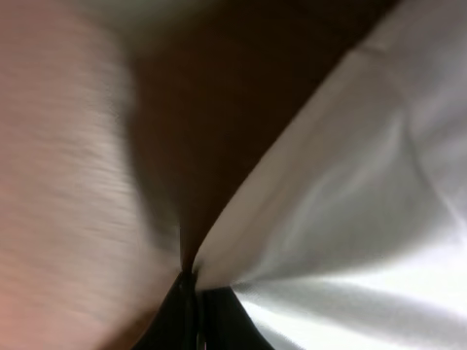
The arm's lateral step to align the jaws with the white cloth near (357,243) is 3.9 cm right.
For the fingers to point right at the white cloth, the wrist-cam view says move up.
In camera coordinates, the white cloth has a depth of 7.7 cm.
